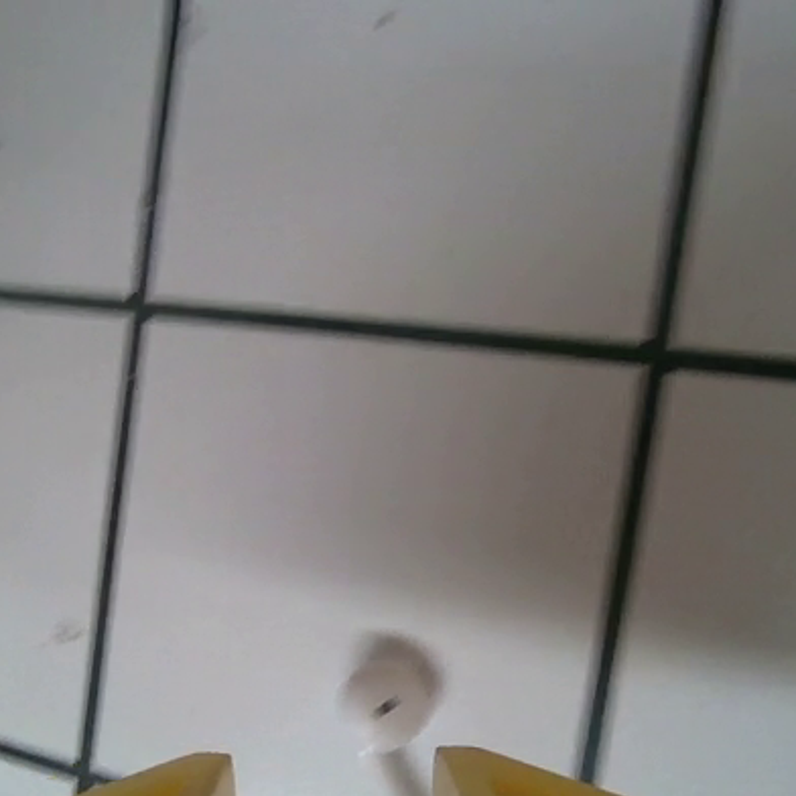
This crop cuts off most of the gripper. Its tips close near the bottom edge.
Query: How far sideways must you move the gripper to be aligned with the white bud at (388, 701)?
Result: 1.1 cm to the right
Query: Quick check: fingertips to the white bud at (388, 701), along the approach axis, how far?
[A] 4.9 cm [B] 0.6 cm [C] 1.2 cm [D] 2.4 cm
Result: A
